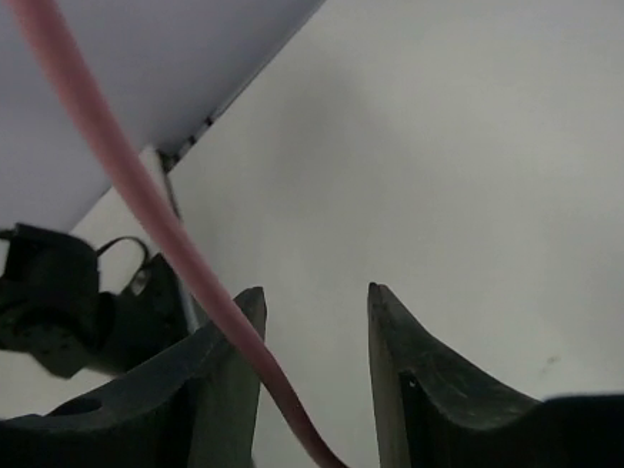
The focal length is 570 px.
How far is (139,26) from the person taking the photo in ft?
1.942

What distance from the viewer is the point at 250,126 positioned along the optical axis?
21.79 inches

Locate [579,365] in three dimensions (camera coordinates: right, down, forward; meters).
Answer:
(0.125, 0.062, 0.259)

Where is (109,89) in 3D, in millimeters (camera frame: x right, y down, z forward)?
(-221, -159, 622)

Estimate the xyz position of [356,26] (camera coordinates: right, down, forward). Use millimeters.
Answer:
(40, -188, 507)

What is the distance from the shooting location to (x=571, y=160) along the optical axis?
1.006ft

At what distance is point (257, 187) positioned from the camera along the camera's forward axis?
1.633ft

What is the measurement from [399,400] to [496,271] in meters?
0.248

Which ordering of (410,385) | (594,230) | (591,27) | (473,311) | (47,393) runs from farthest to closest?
(47,393)
(591,27)
(473,311)
(594,230)
(410,385)

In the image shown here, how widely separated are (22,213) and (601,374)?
2.151ft

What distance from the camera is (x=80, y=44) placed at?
586mm

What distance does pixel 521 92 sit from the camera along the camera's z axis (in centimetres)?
35.0

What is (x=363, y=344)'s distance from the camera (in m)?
0.349

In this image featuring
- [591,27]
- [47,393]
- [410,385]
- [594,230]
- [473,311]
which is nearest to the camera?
[410,385]

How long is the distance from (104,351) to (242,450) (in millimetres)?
341

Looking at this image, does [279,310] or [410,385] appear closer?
[410,385]

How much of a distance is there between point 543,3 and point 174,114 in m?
0.433

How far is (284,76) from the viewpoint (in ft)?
1.808

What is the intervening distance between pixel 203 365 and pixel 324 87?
1.422ft

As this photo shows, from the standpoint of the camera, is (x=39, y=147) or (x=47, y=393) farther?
(x=39, y=147)

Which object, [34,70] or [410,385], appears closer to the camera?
[410,385]

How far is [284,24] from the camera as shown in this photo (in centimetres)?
63.6

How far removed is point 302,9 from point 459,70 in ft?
0.967
